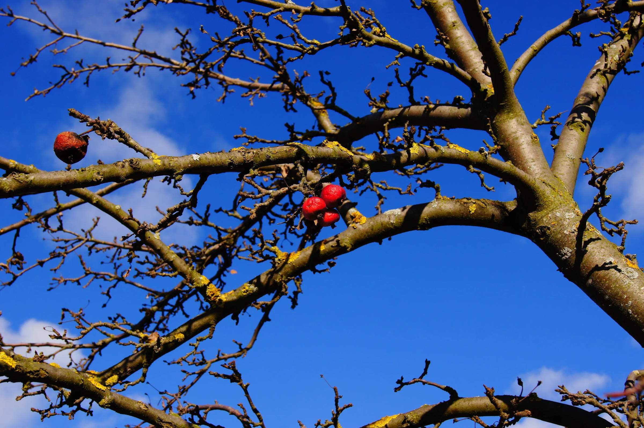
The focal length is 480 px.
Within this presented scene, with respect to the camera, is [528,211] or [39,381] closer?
[39,381]

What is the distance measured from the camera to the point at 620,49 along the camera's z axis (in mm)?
4504

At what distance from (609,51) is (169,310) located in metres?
4.81

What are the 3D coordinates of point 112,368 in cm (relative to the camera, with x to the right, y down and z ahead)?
(-141, 104, 322)

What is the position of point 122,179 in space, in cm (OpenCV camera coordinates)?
(-95, -17, 227)

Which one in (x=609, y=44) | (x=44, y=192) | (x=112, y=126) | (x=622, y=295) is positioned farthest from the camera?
(x=609, y=44)

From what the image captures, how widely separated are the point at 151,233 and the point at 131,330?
78 cm

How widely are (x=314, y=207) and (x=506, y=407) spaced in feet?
5.91

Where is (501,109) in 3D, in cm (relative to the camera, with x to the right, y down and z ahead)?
(144, -84, 384)

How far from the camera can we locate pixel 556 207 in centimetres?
326

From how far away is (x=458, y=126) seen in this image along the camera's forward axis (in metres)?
4.25

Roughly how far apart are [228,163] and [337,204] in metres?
0.90

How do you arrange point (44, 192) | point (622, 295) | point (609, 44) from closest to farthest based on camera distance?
point (44, 192), point (622, 295), point (609, 44)

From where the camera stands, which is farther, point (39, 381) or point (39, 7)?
point (39, 7)

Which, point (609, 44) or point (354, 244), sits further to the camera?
point (609, 44)

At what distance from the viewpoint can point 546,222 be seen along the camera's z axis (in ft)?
10.6

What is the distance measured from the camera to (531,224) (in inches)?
130

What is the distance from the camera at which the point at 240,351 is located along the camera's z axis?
3.97m

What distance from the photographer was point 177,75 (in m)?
5.47

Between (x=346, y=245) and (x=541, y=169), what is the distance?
1.58 meters

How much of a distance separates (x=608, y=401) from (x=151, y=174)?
9.59 ft

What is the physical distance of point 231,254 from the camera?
493 centimetres

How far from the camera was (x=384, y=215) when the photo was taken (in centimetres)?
340
